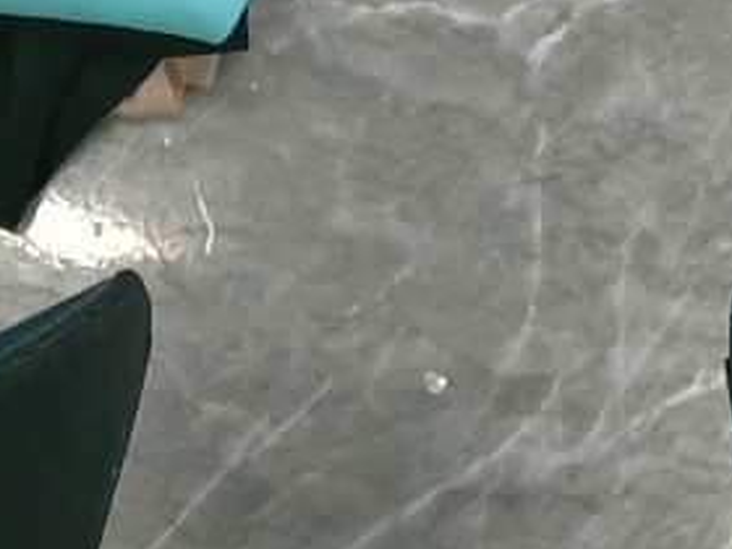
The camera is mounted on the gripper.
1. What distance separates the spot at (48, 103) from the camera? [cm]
Approx. 27.5 cm.
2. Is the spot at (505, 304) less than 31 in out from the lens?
Yes.
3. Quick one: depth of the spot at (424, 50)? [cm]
Approx. 33.5 cm.
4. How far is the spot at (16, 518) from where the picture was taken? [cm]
Approx. 11.5 cm.
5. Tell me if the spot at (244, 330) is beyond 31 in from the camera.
No.
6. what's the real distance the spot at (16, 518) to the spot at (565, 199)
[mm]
Approx. 258 mm.
